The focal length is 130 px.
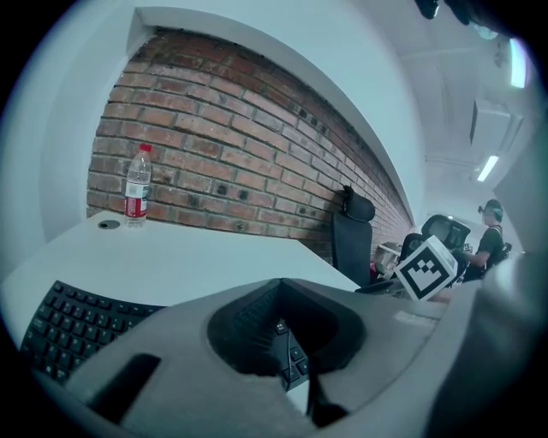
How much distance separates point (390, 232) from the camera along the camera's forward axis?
154.5cm

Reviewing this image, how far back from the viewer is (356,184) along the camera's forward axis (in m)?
0.779

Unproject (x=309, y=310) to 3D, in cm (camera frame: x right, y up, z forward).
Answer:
(2.0, -5.7, 6.9)

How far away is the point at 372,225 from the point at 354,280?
75.1 cm

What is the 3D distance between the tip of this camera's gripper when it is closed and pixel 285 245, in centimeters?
43.7

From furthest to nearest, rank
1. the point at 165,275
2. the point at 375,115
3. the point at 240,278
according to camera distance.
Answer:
the point at 375,115 > the point at 240,278 > the point at 165,275

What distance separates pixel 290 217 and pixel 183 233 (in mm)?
435

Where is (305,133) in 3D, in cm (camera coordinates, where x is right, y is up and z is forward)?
(12.6, 37.9, 50.2)

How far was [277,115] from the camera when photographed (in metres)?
0.429

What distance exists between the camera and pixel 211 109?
32.5cm

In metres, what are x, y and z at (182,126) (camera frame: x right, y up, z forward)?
(-0.297, 0.293, 0.303)

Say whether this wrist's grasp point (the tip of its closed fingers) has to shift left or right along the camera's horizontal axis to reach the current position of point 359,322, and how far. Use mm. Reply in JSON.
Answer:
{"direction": "right", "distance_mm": 28}

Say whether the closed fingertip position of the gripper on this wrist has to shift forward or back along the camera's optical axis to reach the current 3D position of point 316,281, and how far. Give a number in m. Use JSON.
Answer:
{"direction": "forward", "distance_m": 0.225}

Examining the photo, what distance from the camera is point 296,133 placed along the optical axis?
48.6 cm

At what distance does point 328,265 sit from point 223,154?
0.548 metres

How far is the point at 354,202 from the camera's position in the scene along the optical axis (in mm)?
596

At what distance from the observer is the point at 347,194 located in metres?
0.632

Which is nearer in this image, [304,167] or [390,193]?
[304,167]

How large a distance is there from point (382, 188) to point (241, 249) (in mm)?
1321

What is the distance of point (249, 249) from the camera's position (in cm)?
40.7

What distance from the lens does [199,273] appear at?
0.759 ft

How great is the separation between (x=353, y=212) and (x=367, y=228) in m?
0.247

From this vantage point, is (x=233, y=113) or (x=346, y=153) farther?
(x=346, y=153)

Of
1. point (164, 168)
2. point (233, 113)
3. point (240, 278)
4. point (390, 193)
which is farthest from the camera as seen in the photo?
point (390, 193)

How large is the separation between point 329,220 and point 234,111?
2.310 feet

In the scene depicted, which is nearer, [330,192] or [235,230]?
[235,230]

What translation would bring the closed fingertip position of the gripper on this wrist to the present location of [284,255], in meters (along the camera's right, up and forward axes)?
(0.020, -0.075, 0.331)
